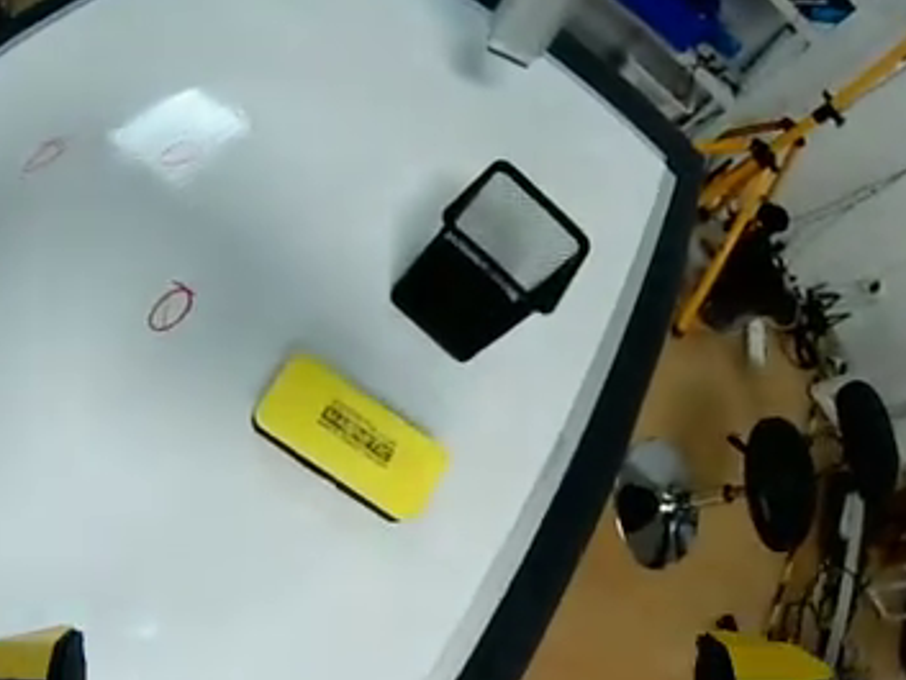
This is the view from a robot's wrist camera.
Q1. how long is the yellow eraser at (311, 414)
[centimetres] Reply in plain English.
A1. I'd guess 10.7 centimetres.

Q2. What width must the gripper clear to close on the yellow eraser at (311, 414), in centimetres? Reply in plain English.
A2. Close to 5.3 centimetres.

